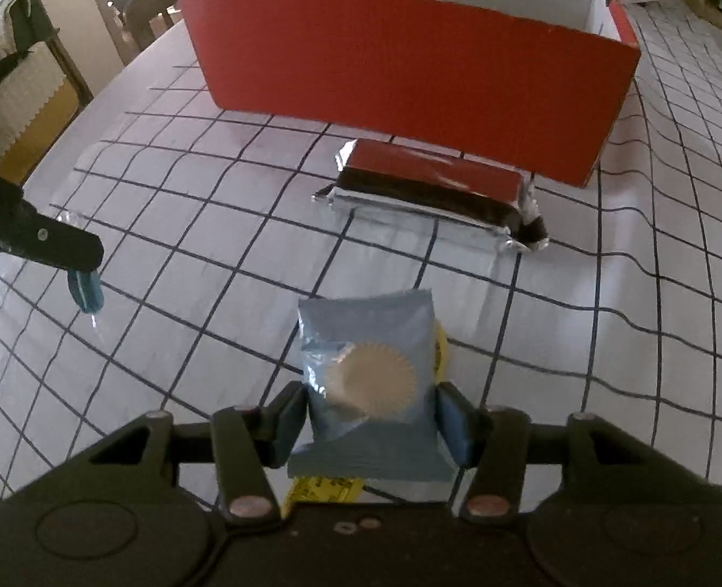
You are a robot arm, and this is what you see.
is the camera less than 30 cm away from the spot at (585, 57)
yes

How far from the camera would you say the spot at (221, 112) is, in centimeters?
28.5

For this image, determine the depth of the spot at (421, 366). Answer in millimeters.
136

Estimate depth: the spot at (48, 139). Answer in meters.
1.296

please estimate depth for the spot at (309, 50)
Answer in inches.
8.1

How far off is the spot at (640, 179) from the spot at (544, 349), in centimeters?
15.1

